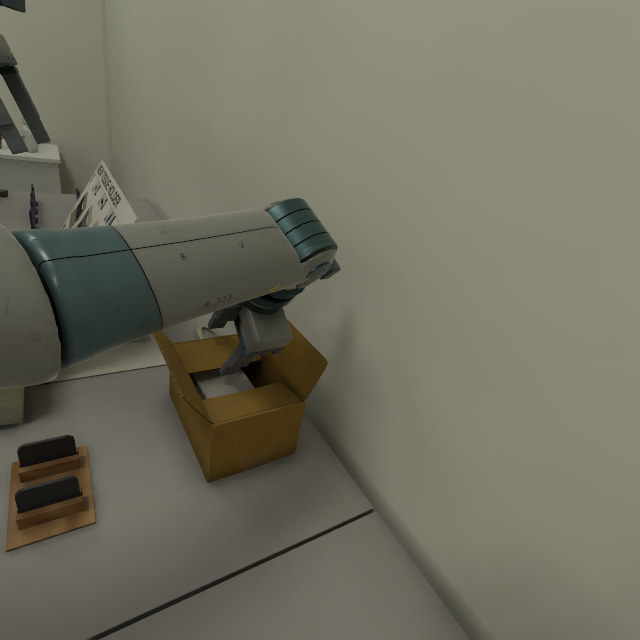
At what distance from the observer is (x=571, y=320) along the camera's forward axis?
0.313 m

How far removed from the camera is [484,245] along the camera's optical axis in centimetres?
37.1

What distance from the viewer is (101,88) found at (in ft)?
7.811

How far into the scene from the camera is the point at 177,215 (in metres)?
1.324

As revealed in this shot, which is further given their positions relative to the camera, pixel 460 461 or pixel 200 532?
pixel 200 532

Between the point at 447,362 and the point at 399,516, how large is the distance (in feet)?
0.761

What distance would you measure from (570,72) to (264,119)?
1.789ft

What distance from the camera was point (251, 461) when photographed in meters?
0.537

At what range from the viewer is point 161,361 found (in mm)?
709

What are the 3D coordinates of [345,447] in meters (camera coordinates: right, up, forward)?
(0.039, -0.195, 0.605)

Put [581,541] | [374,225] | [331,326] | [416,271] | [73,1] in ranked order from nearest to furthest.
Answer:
[581,541] < [416,271] < [374,225] < [331,326] < [73,1]

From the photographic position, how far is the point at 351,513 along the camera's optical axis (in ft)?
1.684

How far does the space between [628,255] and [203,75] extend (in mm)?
1022

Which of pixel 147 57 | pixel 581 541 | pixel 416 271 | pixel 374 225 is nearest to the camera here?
pixel 581 541

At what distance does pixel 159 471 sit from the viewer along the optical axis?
515mm

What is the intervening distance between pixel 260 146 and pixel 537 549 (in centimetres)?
73.0

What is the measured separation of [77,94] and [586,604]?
304.1 cm

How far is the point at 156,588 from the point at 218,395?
0.767ft

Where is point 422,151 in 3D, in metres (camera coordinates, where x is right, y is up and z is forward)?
(0.109, 0.180, 0.421)

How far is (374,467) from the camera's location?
1.800 ft

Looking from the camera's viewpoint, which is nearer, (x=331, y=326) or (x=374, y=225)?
(x=374, y=225)

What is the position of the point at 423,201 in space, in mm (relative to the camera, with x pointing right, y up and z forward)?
(112, 128, 427)

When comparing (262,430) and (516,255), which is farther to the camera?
(262,430)
